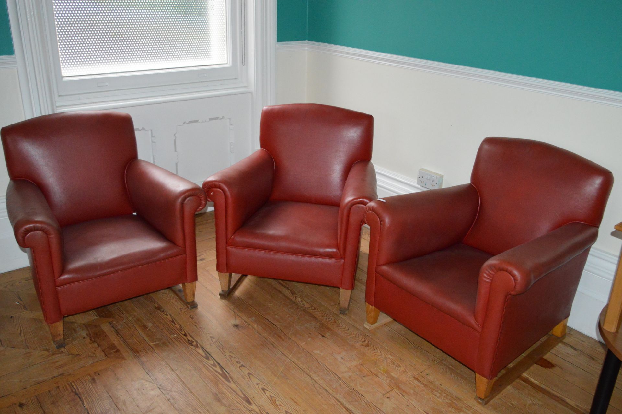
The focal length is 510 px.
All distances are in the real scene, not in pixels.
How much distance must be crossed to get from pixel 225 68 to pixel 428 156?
1524 millimetres

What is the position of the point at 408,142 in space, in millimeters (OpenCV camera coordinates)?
(620, -411, 3219)

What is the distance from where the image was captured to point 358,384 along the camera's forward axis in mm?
2098

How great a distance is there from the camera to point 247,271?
2525 millimetres

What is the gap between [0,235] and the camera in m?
2.76

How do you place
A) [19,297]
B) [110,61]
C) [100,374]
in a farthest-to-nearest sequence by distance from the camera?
[110,61]
[19,297]
[100,374]

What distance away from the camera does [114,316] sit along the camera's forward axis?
8.09 feet

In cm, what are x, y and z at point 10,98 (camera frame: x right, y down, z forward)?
(-156, -56, 263)

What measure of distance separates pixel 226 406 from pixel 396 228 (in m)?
0.99

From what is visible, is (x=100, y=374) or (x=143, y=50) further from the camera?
(x=143, y=50)

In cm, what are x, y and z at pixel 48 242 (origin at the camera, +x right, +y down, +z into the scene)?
(-105, 14, 203)

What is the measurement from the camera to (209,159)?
3.58 meters

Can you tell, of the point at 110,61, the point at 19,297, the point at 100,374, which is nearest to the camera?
the point at 100,374

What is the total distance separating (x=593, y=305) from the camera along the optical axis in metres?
2.44

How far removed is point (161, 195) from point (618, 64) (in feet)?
6.90

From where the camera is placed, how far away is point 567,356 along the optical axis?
7.64 ft

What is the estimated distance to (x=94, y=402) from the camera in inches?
77.2

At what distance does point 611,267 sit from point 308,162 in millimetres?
1589

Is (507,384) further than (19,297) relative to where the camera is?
No

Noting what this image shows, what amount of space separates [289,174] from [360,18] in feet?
4.02

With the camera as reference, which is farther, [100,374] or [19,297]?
[19,297]

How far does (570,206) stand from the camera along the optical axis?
85.1 inches

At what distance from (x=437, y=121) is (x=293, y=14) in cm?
140
